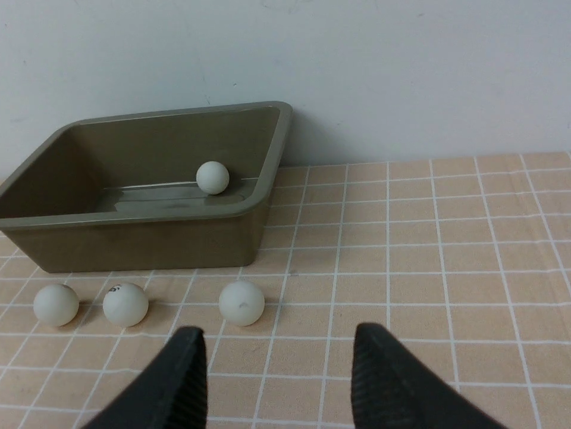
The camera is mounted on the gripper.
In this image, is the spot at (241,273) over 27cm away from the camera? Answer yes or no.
yes
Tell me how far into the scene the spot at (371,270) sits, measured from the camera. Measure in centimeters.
50.7cm
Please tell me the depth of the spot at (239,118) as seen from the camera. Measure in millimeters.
636mm
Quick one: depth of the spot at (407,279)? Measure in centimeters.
49.0cm
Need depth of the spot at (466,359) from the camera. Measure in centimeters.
41.1cm
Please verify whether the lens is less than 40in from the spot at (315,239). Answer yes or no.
yes
